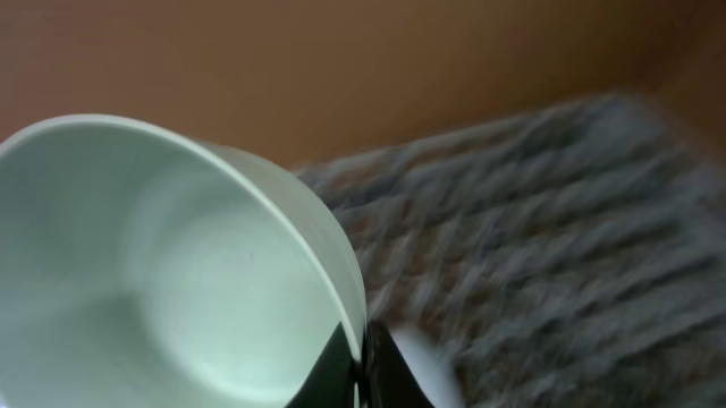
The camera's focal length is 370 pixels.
Tell me: the point at (663, 146) or the point at (33, 36), which is nearer the camera? Tell me briefly.
Answer: Pretty sure it's the point at (33, 36).
What's the distance to the point at (719, 167) from the camera position (metres)? Tell me briefly.
Answer: Depth: 0.516 m.
Camera distance of the point at (590, 263) (metres)? Tell me briefly.
Answer: 0.431 m.
Which sits in front relative to the camera, the point at (601, 207) or the point at (352, 360)? Tell me briefly.
Answer: The closer one is the point at (352, 360).
